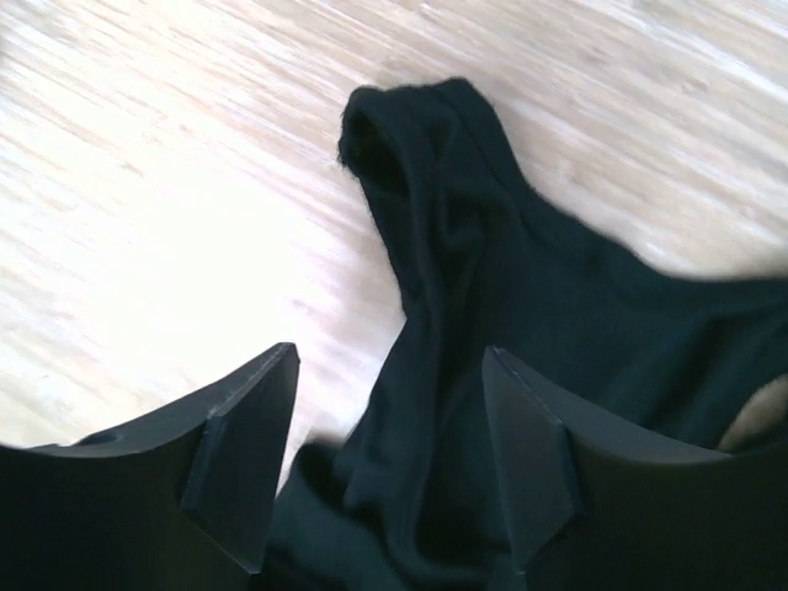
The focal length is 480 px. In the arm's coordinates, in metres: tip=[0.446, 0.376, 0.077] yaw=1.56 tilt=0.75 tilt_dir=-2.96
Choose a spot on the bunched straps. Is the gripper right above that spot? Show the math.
Bunched straps: pixel (431, 185)
Going straight down, the gripper lands at: (410, 321)
Error right in the picture ≈ 0.008 m
Error up in the picture ≈ 0.054 m
Picture right, in the arm's axes = (cos(yaw), sin(yaw)) = (cos(1.56), sin(1.56)) = (0.011, 1.000)
Picture up, in the arm's axes = (-sin(yaw), cos(yaw)) = (-1.000, 0.011)
Move = error right * picture right + error up * picture up = 0.008 * (0.011, 1.000) + 0.054 * (-1.000, 0.011) = (-0.054, 0.009) m
Goal = tip + move = (0.446, 0.376) + (-0.054, 0.009) = (0.392, 0.385) m
Length of the move = sqrt((-0.054)^2 + 0.009^2) = 0.055 m
Lined up (within 0.02 m)? 0.055 >= 0.02, so no
